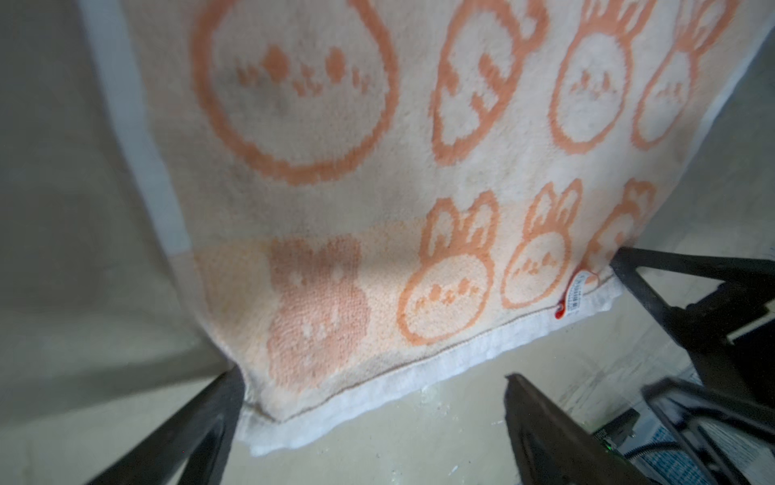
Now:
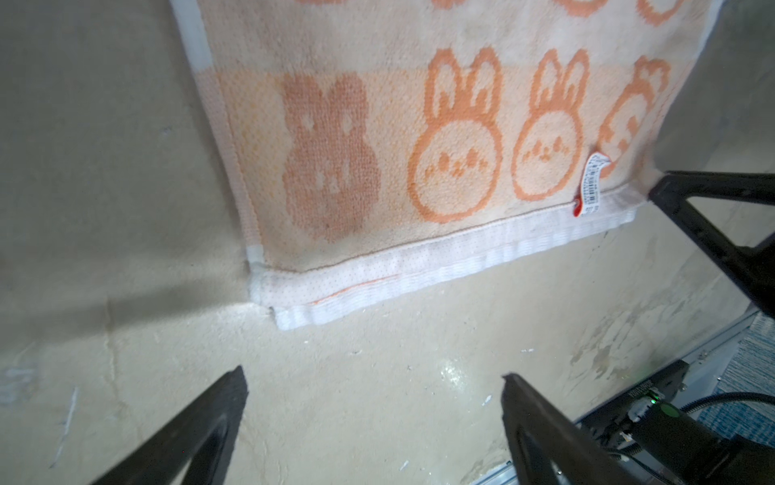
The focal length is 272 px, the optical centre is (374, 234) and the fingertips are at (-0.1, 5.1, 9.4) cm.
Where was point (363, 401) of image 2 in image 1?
out of view
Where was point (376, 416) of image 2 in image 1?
out of view
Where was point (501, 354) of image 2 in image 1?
[471, 430]
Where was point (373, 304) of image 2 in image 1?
[353, 417]
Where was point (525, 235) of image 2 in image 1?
[509, 339]
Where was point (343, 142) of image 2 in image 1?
[333, 289]
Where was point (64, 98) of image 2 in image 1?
out of view
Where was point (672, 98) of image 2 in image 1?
[656, 209]
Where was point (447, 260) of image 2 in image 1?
[433, 378]
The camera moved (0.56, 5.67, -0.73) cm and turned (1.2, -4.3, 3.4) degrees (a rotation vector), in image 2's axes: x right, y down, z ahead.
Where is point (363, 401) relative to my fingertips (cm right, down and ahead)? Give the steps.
In image 1: out of view, so can't triangulate
Estimated depth ≈ 16.7 cm
Right of the camera ≈ -0.6 cm
Down from the camera ≈ 9.6 cm
Offset = (right, down, depth) - fingertips = (-0.6, 9.6, 16.7) - (-0.1, 5.1, 9.4) = (-0.5, 4.5, 7.3) cm
Would closing now pinch that exact spot? no
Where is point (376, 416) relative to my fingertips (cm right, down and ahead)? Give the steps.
In image 1: out of view, so can't triangulate
Estimated depth ≈ 17.7 cm
Right of the camera ≈ 0.2 cm
Down from the camera ≈ 11.1 cm
Offset = (right, down, depth) - fingertips = (0.2, 11.1, 17.7) - (-0.1, 5.1, 9.4) = (0.3, 6.0, 8.3) cm
Would closing now pinch that exact spot? no
